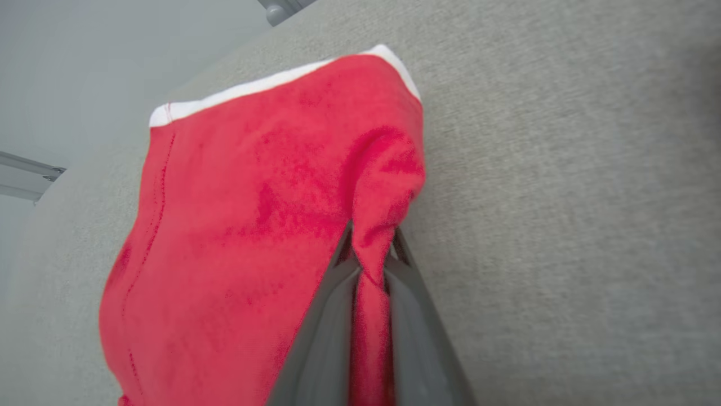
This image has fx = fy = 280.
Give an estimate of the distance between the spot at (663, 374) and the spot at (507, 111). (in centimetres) Between the spot at (663, 374) and the spot at (507, 111), the distance is 11.4 centimeters.
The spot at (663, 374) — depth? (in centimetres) The distance between the lens and the spot at (663, 374) is 8.6 centimeters.
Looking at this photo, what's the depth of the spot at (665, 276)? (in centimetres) The image puts the spot at (665, 276) at a depth of 9.2 centimeters.
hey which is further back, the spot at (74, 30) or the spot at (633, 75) In this photo, of the spot at (74, 30) and the spot at (633, 75), the more distant one is the spot at (74, 30).
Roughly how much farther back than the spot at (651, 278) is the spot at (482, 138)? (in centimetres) The distance from the camera to the spot at (482, 138) exceeds that to the spot at (651, 278) by 3.8 centimeters.
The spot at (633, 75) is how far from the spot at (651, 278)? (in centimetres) The spot at (633, 75) lies at a distance from the spot at (651, 278) of about 8.5 centimeters.
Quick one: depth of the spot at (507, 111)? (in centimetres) Seen from the camera, the spot at (507, 111) lies at a depth of 13.1 centimeters.
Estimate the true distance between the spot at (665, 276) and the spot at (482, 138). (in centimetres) The vector from the spot at (665, 276) to the spot at (482, 138) has a length of 8.5 centimeters.
